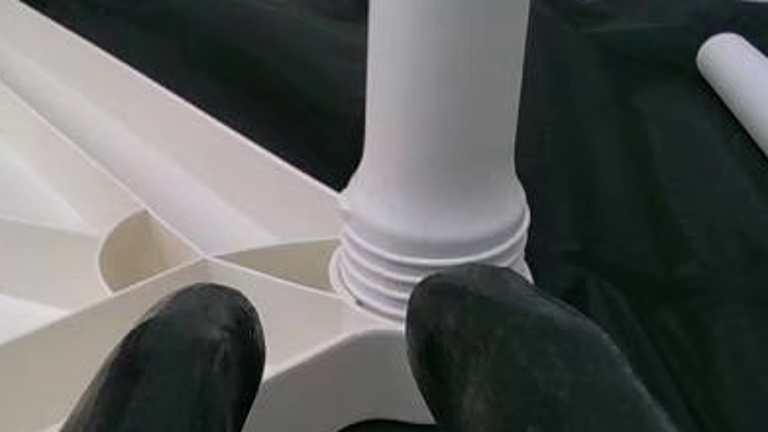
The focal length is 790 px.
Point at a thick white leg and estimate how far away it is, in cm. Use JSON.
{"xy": [460, 0], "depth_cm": 15.9}
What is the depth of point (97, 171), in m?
0.262
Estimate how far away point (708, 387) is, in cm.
22.3
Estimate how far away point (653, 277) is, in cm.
27.1
